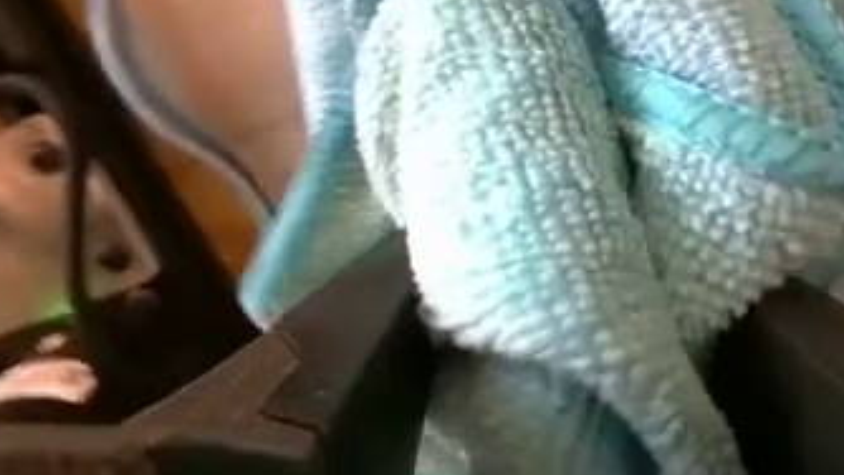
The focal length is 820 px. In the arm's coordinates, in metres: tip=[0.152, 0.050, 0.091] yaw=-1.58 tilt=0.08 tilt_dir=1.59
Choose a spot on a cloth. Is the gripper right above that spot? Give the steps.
Cloth: at (582, 112)
Spot straight below the gripper: (566, 271)
Offset right in the image: about 0.001 m
Offset up in the image: about 0.027 m
Image right, in the arm's axes = (cos(yaw), sin(yaw)) = (cos(-1.58), sin(-1.58)) = (-0.009, -1.000)
Image up, in the arm's axes = (-sin(yaw), cos(yaw)) = (1.000, -0.009)
Move = offset right * image right + offset up * image up = 0.001 * (-0.009, -1.000) + 0.027 * (1.000, -0.009) = (0.027, -0.001) m
Target = tip + move = (0.152, 0.050) + (0.027, -0.001) = (0.179, 0.049) m
Length of the move = sqrt(0.027^2 + (-0.001)^2) = 0.027 m
Lined up (within 0.02 m)? 0.027 >= 0.02, so no
